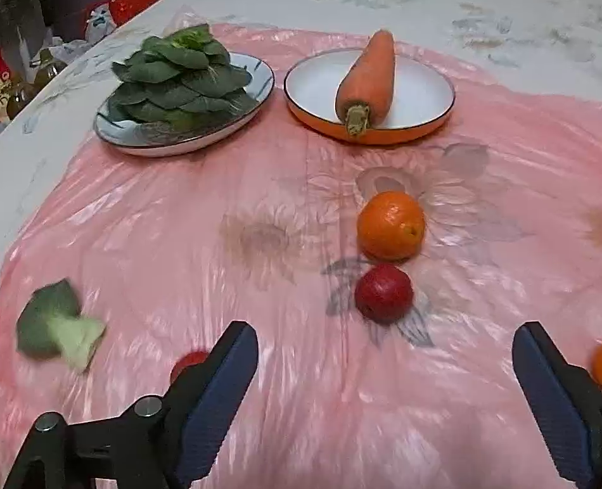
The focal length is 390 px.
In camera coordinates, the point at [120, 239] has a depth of 26 centimeters.
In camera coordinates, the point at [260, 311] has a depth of 23 centimeters.
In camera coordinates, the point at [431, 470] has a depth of 16 centimeters.
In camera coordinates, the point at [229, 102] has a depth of 34 centimeters.
